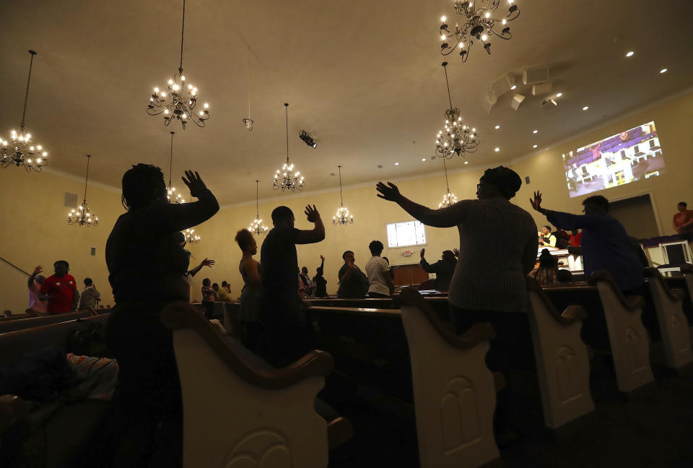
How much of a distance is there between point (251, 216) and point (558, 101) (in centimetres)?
1186

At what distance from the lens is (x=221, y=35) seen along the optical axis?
511 centimetres

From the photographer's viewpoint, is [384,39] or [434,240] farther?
[434,240]

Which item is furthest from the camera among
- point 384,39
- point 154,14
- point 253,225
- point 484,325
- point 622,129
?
point 253,225

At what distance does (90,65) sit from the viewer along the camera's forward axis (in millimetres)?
5570

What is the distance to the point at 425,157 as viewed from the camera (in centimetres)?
1107

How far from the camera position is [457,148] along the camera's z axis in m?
6.69

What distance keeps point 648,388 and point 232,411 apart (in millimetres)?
2601

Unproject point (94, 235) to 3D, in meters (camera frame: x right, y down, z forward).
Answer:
(-8.65, 0.06, 10.74)

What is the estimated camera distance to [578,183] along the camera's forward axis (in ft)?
33.2

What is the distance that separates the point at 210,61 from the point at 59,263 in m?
4.14

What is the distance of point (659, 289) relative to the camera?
7.70 ft

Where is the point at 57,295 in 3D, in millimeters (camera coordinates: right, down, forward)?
(-4690, 990, 5070)

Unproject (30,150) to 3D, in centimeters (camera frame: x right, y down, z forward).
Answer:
(-561, -148, 555)

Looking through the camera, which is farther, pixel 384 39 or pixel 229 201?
pixel 229 201

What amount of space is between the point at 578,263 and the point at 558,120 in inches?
164

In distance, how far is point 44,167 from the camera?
30.7 feet

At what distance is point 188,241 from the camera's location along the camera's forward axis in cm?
1153

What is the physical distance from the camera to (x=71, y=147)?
8453 millimetres

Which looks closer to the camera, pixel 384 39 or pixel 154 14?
pixel 154 14

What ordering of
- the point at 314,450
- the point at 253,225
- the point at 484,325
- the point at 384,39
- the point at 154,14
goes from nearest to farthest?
the point at 314,450 → the point at 484,325 → the point at 154,14 → the point at 384,39 → the point at 253,225

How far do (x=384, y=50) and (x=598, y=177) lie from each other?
8.29m

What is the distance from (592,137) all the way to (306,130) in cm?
891
